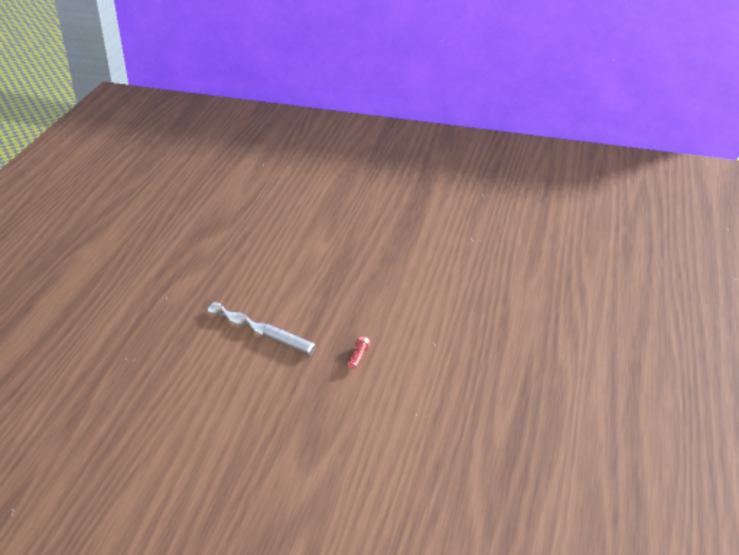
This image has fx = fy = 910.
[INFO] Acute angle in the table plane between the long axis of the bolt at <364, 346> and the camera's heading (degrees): 18
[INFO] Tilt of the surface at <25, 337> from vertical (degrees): 90
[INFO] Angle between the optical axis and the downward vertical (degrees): 53
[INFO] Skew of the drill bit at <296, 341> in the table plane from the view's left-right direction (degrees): 32
